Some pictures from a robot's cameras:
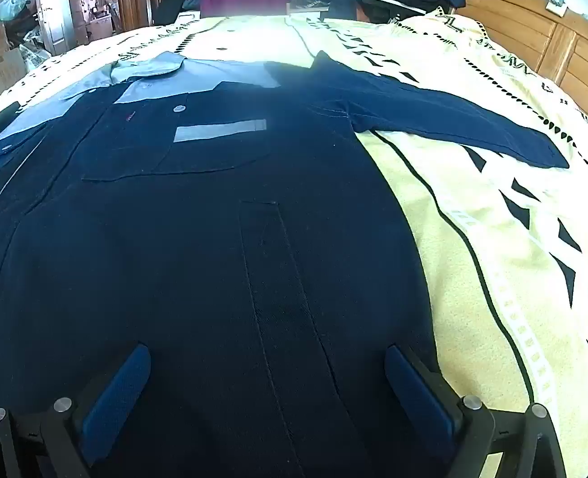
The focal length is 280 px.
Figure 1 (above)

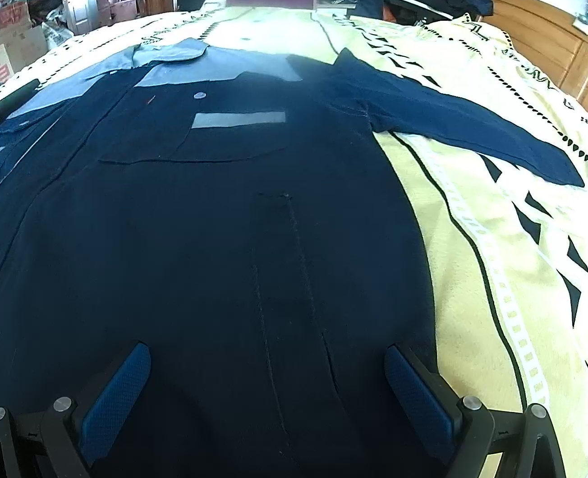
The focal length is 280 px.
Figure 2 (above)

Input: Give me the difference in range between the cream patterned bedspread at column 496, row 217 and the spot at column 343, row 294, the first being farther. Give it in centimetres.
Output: About 4.3 cm further away.
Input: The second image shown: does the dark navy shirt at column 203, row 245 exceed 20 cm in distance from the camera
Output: no
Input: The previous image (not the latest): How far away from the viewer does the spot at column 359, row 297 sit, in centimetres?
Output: That's 11.7 cm.
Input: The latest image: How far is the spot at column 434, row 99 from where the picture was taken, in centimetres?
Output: I'd estimate 25.8 cm.
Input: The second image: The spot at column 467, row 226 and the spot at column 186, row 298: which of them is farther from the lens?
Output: That would be the spot at column 467, row 226.
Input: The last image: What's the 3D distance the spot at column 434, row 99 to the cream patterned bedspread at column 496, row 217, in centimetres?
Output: I get 17.4 cm.
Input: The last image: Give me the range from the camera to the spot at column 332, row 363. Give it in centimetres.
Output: 9.9 cm or so.
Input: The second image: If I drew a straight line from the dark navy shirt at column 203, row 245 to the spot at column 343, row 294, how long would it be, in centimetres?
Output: I get 6.8 cm.
